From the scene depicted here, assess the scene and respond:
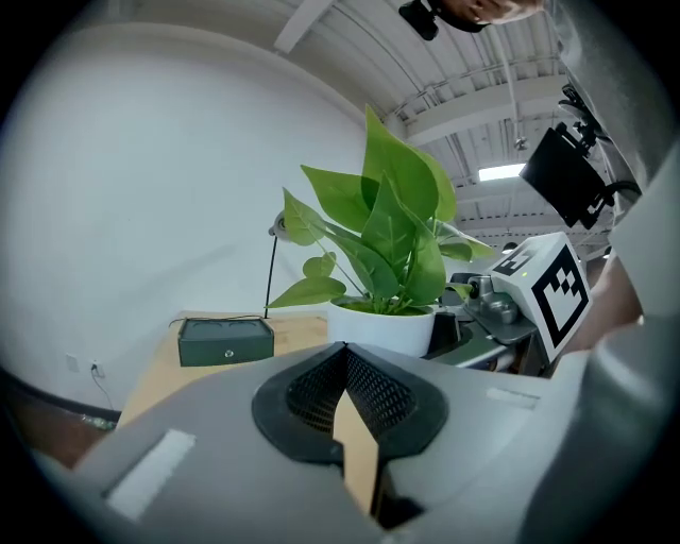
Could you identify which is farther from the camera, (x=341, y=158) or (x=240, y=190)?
(x=341, y=158)

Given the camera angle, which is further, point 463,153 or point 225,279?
point 463,153

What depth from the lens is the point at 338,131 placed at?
1.11m

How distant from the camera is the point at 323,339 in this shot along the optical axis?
501mm

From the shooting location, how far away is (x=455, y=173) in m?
2.19

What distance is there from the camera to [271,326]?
17.05 inches

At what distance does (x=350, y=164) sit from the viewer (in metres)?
1.22

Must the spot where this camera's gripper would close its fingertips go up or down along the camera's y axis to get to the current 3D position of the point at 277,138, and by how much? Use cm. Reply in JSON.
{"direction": "up", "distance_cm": 88.4}

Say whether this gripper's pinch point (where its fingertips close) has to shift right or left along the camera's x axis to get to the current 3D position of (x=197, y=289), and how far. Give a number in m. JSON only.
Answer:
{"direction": "left", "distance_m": 0.702}

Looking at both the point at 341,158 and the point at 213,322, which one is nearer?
the point at 213,322

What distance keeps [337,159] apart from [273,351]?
4.354 ft

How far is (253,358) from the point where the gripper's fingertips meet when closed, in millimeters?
381

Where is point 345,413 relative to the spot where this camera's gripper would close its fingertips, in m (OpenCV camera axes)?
(-0.002, 0.210, 0.123)

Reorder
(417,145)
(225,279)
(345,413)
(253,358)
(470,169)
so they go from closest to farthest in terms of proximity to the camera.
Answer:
(345,413) < (253,358) < (225,279) < (417,145) < (470,169)

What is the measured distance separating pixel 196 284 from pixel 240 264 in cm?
24.3

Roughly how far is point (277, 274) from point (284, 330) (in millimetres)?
535

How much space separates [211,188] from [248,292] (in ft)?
1.88

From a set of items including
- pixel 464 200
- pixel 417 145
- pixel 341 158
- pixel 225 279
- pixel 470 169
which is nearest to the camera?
pixel 225 279

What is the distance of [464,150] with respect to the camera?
64.68 inches

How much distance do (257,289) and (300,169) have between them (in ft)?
2.62

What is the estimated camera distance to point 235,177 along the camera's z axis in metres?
0.69

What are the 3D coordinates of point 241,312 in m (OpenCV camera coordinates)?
(-0.527, 0.229, 0.741)

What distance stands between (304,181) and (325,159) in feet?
0.92

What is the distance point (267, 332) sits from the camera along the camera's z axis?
404mm

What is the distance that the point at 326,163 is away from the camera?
3.492 ft

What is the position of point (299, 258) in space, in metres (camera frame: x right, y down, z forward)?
(-0.271, -0.065, 0.973)

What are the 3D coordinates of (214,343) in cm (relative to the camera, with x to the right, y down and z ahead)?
(-29.7, 17.2, 29.2)
